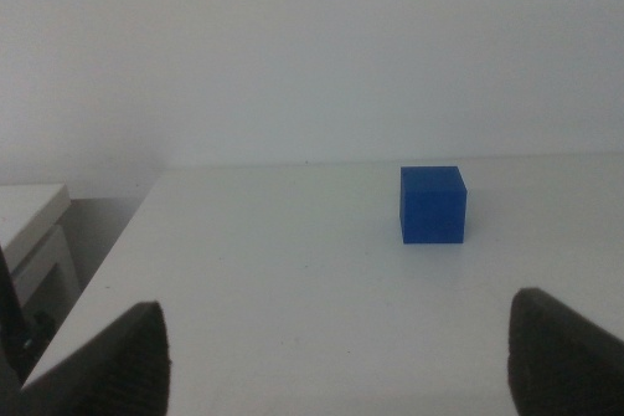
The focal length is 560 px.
<question>Is the blue cube at (433, 203)'s width bigger than 10 cm?</question>
<answer>No.</answer>
<question>Let me know the depth of the grey cabinet at (32, 276). Roughly is fine.</question>
<answer>Around 58 cm.</answer>
<question>Estimate the distance between the camera and the blue cube at (433, 203). Roughly is fine.</question>
<answer>Around 46 cm.</answer>
